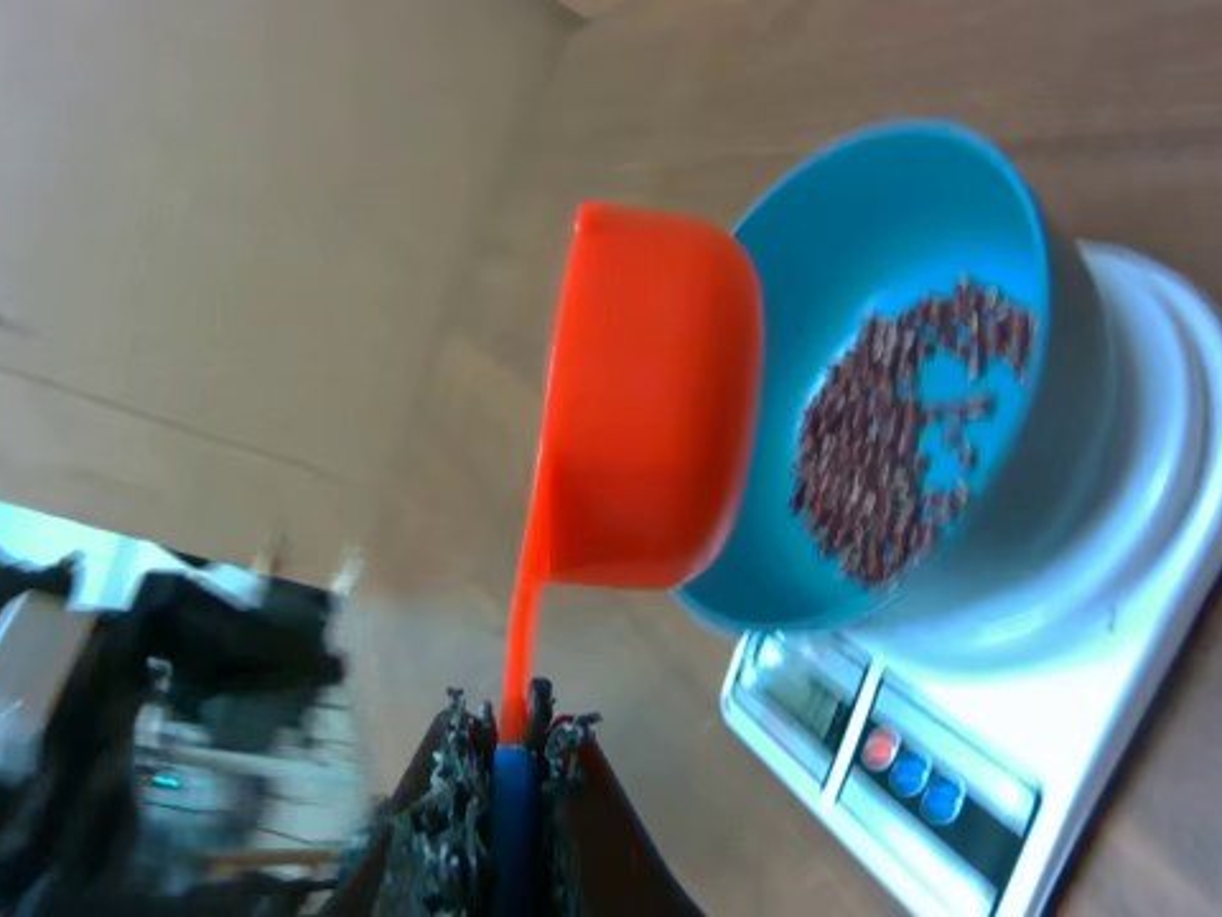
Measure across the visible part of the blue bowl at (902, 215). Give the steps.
True span ≈ 13.5 cm
Edge pixels: (878, 607), (953, 126)
Span in the image = sqrt((953 - 878)^2 + (607 - 126)^2) = 487 px
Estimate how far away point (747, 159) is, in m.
0.530
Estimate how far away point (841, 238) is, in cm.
31.0
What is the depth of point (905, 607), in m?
0.223
